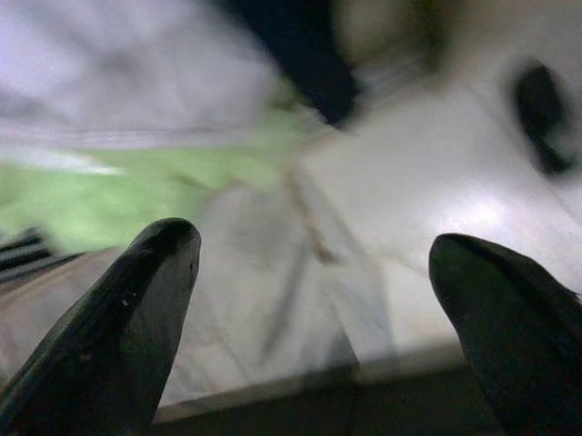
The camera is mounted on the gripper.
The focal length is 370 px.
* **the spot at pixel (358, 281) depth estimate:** 75.3cm
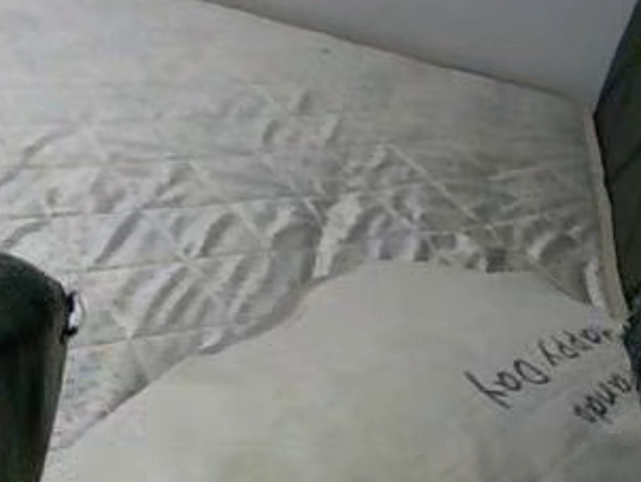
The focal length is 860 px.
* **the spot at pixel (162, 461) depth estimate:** 40.3cm
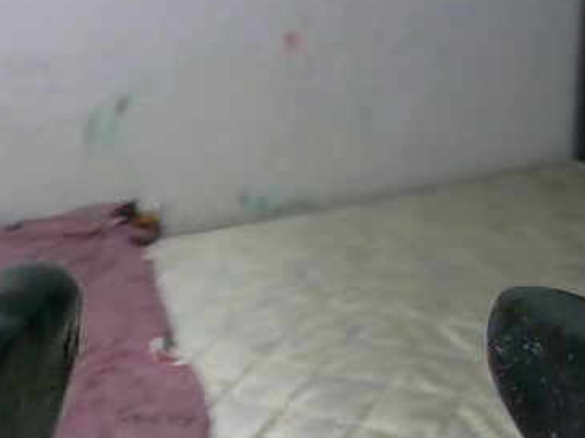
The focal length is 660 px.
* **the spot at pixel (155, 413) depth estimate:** 78.3cm
